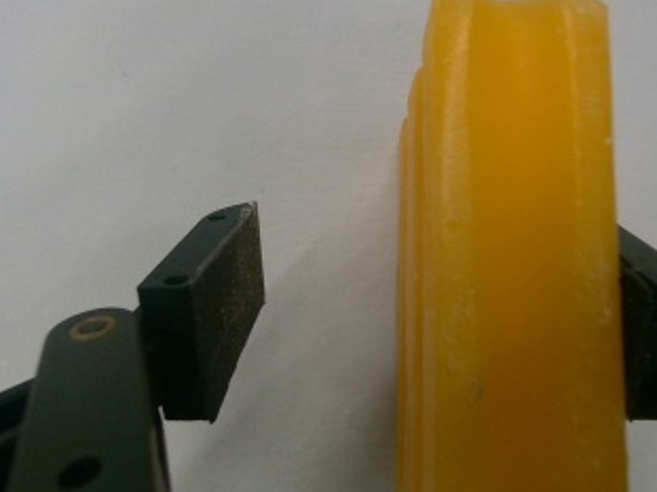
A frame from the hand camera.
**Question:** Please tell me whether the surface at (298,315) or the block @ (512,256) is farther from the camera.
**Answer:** surface at (298,315)

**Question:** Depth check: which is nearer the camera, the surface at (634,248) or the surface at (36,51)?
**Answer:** surface at (634,248)

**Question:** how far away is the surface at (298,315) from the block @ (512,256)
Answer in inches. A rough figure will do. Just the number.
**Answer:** 3

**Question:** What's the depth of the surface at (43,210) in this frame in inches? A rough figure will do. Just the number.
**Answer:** 6

